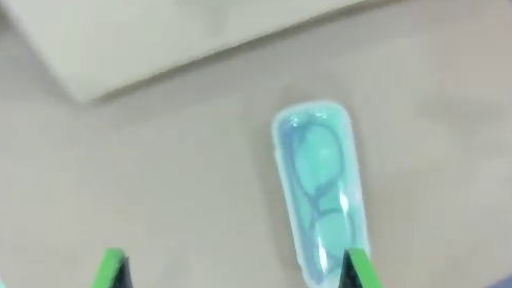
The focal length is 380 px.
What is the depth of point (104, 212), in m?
0.313
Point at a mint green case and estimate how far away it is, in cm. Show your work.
Pixel: (314, 139)
Endpoints: (286, 203), (361, 190)
Span in pixels = √((361 − 286)² + (203 − 190)²) = 76 px
Actual span ≈ 6.3 cm
Depth = focal length × actual span ÷ span in pixels = 380 × 6.3 ÷ 76 = 31.5 cm
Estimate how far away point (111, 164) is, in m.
0.303
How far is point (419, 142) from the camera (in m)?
0.306
